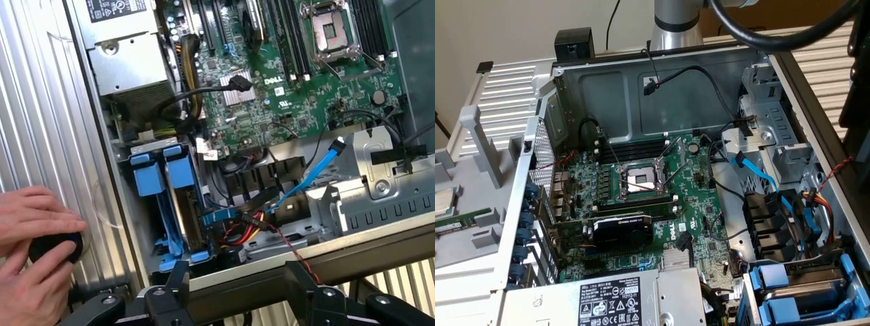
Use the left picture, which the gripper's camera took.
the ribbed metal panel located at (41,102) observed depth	40.6 cm.
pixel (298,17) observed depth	39.4 cm.
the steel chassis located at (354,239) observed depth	25.4 cm.
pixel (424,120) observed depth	38.5 cm.
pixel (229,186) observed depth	32.1 cm.
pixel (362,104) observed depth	40.8 cm.
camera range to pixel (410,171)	31.8 cm.
